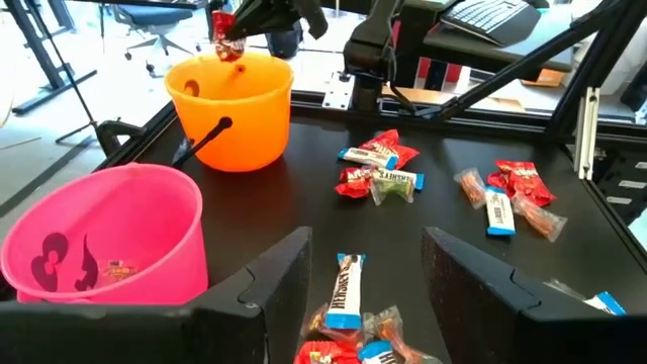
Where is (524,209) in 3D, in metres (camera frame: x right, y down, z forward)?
(0.267, 0.033, 0.439)

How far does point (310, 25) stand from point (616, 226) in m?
0.484

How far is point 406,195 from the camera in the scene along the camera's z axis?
47.1 cm

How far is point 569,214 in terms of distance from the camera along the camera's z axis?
460mm

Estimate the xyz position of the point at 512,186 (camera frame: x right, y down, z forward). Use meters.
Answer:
(0.272, 0.002, 0.476)

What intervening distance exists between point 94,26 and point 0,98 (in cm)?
142.1

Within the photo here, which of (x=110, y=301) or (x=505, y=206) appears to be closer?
(x=110, y=301)

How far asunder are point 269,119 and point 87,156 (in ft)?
6.459

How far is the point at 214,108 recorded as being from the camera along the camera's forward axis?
15.57 inches

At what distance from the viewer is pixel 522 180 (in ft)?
1.582

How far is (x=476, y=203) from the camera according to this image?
0.466 meters

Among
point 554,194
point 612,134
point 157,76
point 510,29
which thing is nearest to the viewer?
point 554,194

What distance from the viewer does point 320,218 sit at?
437 millimetres

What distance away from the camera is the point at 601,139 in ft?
1.931

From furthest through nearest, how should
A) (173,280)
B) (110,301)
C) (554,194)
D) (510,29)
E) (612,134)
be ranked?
(510,29) → (612,134) → (554,194) → (173,280) → (110,301)

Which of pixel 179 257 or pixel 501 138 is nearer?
pixel 179 257

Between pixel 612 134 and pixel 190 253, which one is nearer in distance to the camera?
pixel 190 253

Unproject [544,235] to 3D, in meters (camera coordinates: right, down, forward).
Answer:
(0.286, 0.066, 0.426)

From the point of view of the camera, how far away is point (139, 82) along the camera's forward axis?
2645 millimetres

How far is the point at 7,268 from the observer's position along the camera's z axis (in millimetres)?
233

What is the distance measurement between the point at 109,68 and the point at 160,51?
19.29 inches

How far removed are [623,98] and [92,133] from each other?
3.918 metres

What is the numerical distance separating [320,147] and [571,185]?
0.403 meters
